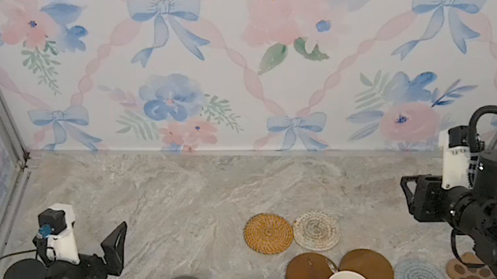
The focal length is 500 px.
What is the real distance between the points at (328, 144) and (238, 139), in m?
0.228
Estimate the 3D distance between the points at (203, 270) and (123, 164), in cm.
36.2
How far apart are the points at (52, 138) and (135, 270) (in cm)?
43.8
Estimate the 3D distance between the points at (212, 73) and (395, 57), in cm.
39.3
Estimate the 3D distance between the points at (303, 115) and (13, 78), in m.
0.665
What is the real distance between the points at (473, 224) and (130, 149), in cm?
83.9
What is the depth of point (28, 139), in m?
1.233
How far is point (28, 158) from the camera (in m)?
1.251
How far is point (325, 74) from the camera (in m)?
1.096
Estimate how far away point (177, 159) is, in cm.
122.8
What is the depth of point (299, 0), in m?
0.967
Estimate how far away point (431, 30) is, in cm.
101.3
